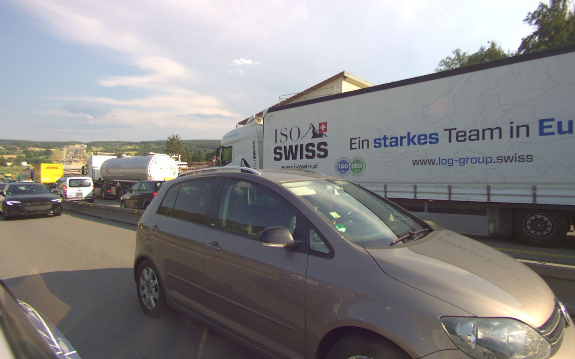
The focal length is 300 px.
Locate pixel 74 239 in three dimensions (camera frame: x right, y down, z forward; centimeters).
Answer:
(-536, 153, 767)

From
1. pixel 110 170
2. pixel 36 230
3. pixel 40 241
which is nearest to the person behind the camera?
pixel 40 241

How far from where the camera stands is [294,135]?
405 inches

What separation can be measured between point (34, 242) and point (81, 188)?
13.6 meters

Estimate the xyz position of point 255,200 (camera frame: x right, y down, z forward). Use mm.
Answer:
(-302, 230, 3247)

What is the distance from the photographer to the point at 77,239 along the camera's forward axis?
777cm

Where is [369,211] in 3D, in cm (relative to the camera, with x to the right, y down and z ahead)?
(90, 33, 314)

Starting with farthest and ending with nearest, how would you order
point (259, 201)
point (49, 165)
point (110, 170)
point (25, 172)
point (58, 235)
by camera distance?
1. point (25, 172)
2. point (49, 165)
3. point (110, 170)
4. point (58, 235)
5. point (259, 201)

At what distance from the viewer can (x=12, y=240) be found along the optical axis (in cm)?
764

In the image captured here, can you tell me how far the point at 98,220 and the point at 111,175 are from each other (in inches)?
501

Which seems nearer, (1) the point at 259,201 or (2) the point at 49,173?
(1) the point at 259,201

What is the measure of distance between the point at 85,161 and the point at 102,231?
21.3m

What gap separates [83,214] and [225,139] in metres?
7.31

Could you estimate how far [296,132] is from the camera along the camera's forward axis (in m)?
10.3

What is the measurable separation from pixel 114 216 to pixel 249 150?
5.58 meters

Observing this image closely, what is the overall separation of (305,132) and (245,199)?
22.3ft

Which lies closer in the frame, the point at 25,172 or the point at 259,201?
the point at 259,201

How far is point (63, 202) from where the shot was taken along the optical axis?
1593 centimetres

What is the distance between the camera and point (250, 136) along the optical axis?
1172 cm

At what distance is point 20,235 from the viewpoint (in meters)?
8.42

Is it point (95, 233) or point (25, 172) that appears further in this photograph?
point (25, 172)

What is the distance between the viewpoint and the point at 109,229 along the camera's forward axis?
9.17 m

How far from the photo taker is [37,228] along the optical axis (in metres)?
9.75
